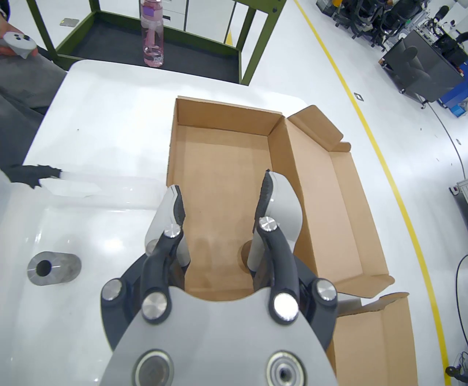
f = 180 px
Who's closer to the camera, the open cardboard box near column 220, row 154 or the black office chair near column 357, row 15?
the open cardboard box

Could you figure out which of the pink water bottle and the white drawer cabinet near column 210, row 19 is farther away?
the white drawer cabinet

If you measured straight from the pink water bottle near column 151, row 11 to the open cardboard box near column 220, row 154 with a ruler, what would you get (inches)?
approx. 22.0 inches

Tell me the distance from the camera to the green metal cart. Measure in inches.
approx. 26.3 inches

